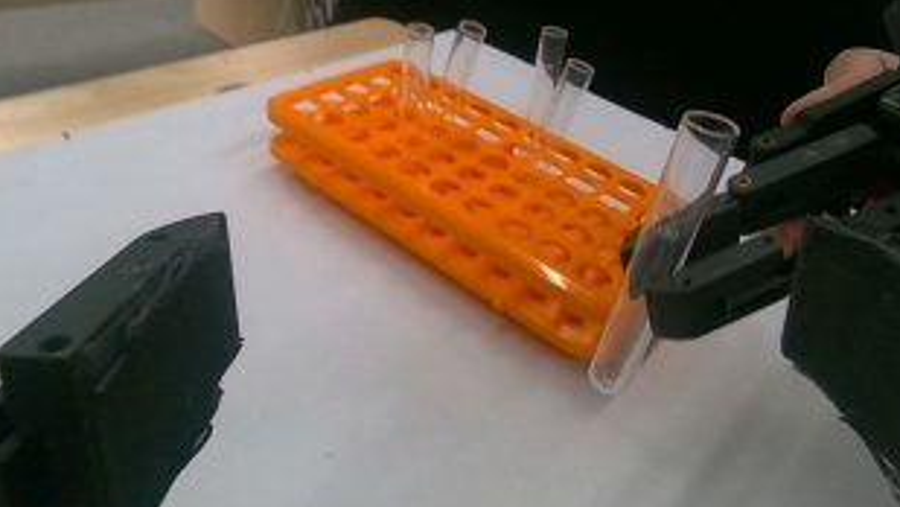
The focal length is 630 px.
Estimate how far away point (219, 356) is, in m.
0.089
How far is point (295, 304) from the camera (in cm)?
31.6
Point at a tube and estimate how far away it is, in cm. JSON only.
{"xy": [706, 141], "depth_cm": 16.5}
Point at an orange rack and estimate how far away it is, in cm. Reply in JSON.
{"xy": [519, 222], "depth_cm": 32.2}
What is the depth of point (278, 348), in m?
0.293
